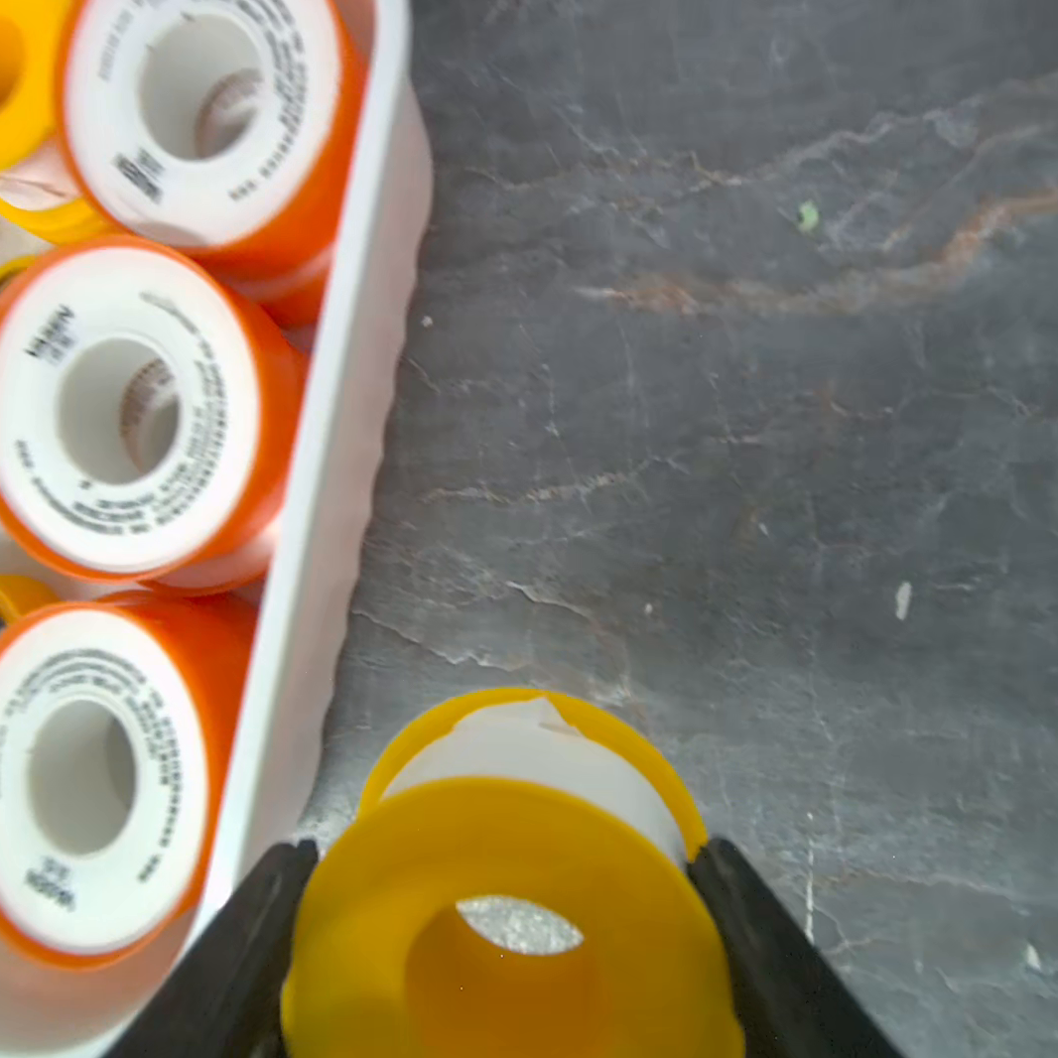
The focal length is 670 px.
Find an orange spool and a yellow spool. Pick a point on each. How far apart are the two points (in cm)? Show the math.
Orange spool: pixel (92, 739), depth ≈ 15.4 cm
Yellow spool: pixel (410, 1000), depth ≈ 7.7 cm
Difference in the image plane ≈ 8.3 cm
Depth difference = 15.4 - 7.7 = 7.7 cm
Distance = √(difference in the image plane² + depth difference²) = √(8.3² + 7.7²) = 11.3 cm
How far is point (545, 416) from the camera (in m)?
0.186
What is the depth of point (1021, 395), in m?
0.166
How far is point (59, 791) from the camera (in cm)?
15.2
